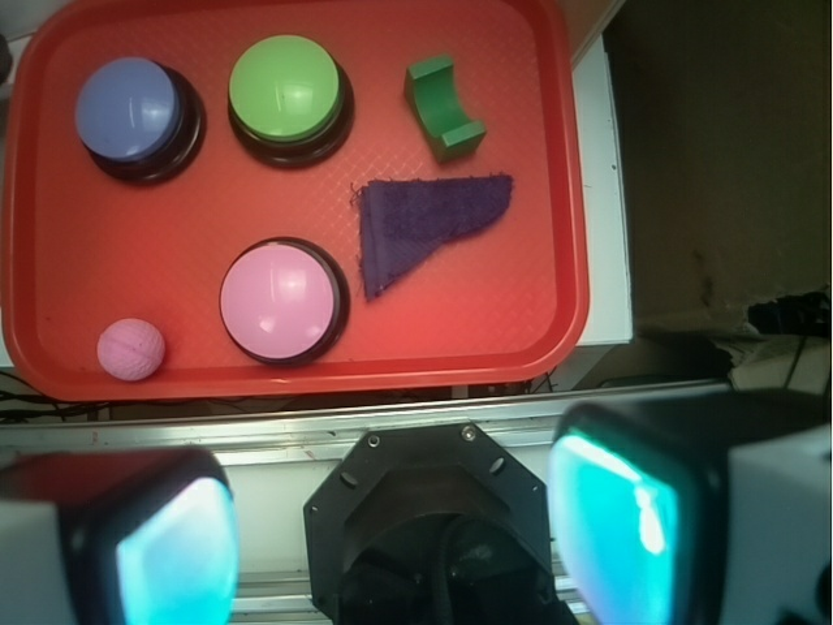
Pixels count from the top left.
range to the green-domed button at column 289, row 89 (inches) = 10.5
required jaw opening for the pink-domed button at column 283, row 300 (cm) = 7.7
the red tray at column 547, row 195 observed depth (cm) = 30.1
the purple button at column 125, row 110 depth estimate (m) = 0.264
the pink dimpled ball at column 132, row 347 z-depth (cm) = 26.2
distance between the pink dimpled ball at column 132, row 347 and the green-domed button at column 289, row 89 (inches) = 7.5
